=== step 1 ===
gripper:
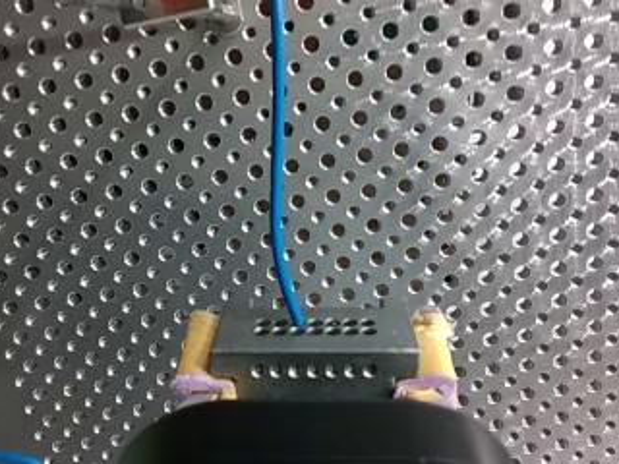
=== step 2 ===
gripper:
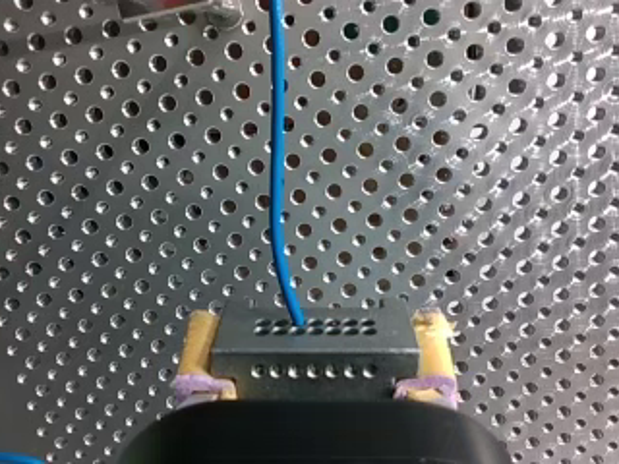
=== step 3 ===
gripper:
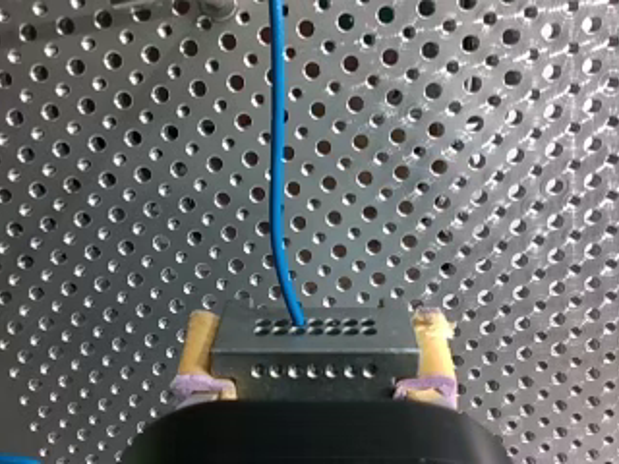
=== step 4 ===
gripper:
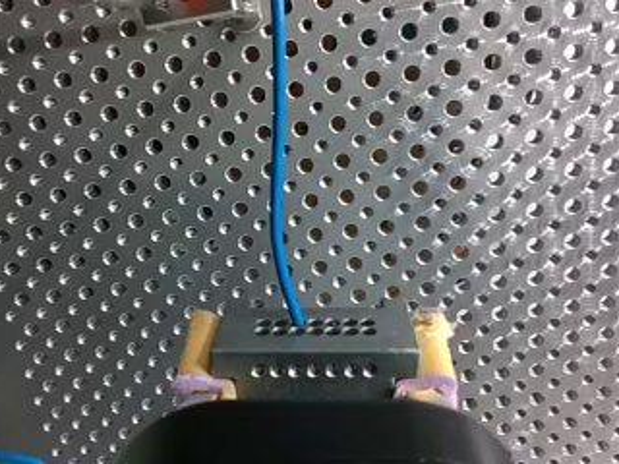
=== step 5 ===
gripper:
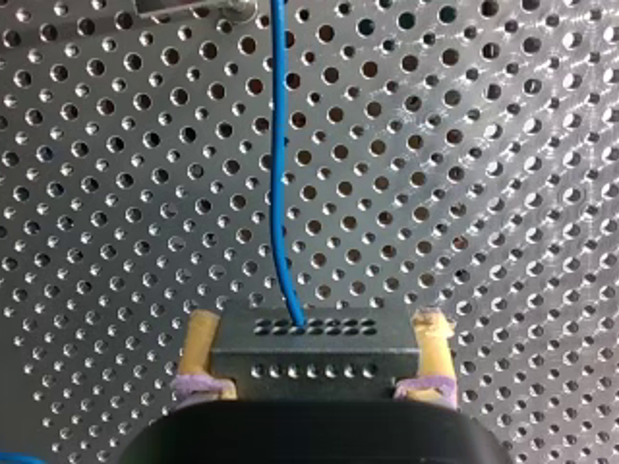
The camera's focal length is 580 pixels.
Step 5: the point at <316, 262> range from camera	33.9 centimetres
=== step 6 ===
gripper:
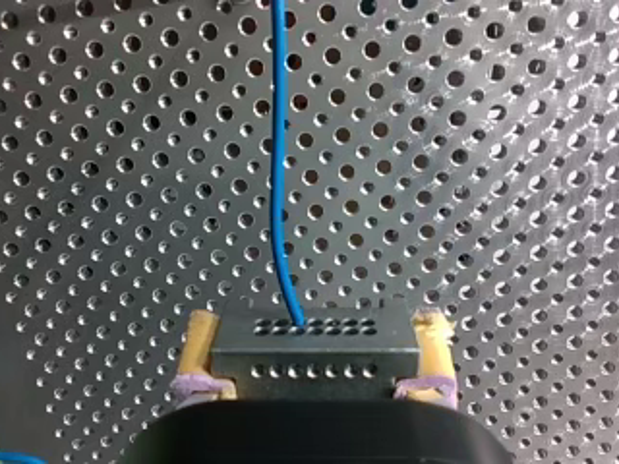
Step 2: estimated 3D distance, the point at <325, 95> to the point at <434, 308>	13.8 centimetres
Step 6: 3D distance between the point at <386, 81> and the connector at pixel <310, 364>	22.0 centimetres
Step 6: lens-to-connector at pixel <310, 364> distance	11.0 centimetres
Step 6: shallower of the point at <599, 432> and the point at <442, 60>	The point at <442, 60>
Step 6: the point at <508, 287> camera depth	33.8 centimetres
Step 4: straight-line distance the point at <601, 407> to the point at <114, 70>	34.2 centimetres
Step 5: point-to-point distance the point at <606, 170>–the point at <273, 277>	19.0 centimetres
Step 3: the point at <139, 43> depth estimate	30.0 centimetres
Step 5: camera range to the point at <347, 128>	31.0 centimetres
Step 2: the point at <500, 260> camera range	33.1 centimetres
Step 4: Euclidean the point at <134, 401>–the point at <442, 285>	20.5 centimetres
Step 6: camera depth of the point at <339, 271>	33.6 centimetres
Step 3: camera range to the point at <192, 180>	32.1 centimetres
